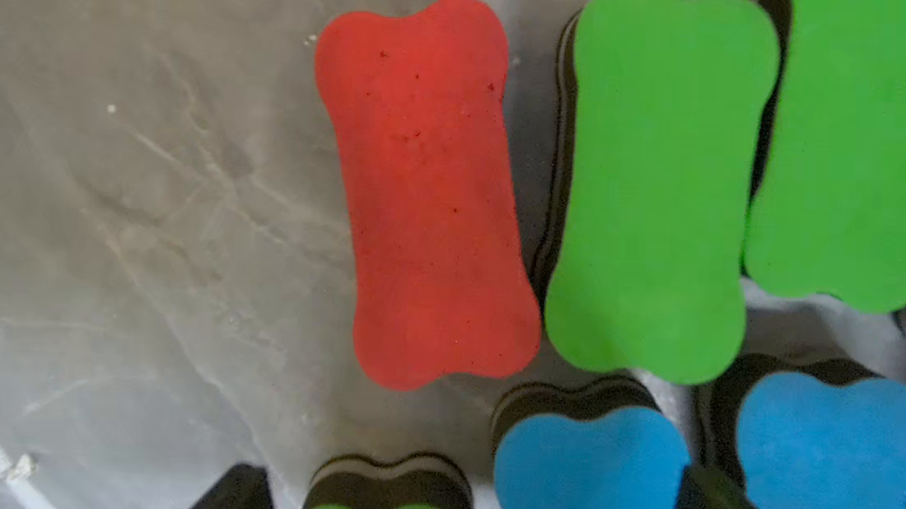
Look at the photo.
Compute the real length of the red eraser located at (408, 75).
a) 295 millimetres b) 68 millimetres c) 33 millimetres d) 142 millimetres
b

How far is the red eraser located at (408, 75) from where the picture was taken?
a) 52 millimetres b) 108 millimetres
b

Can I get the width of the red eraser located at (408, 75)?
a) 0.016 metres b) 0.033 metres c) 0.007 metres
b

